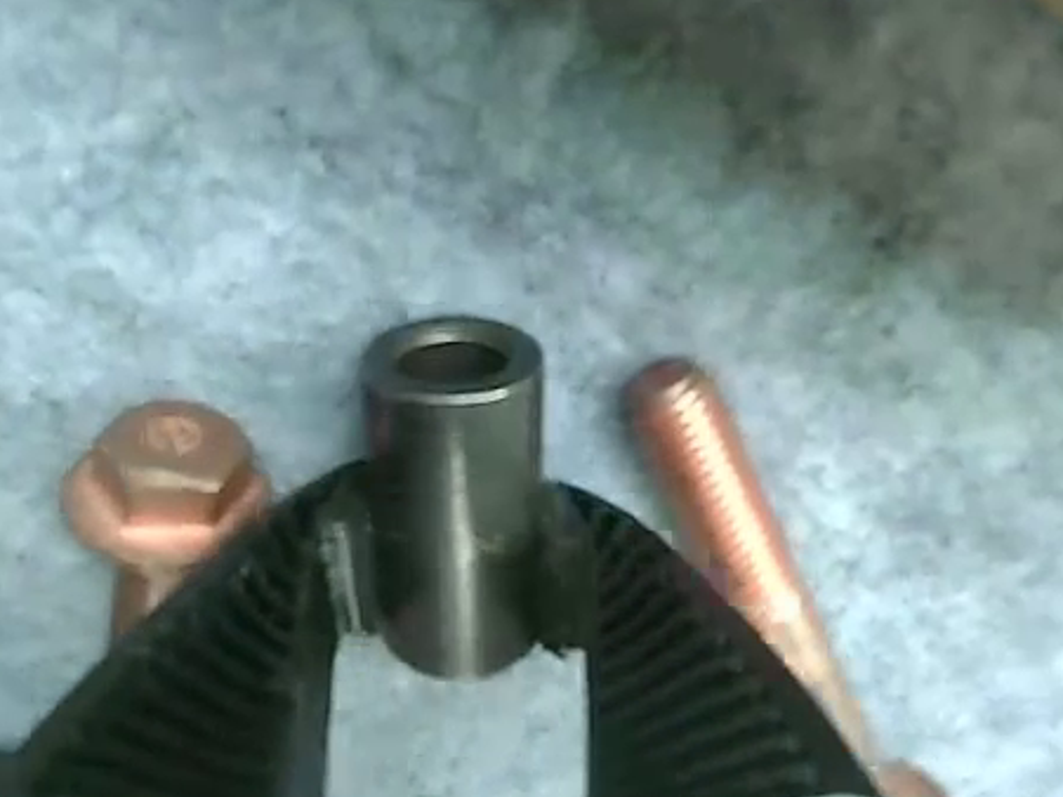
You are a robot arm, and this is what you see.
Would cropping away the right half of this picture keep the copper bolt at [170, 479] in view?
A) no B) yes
B
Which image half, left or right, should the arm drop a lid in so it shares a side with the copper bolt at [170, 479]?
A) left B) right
A
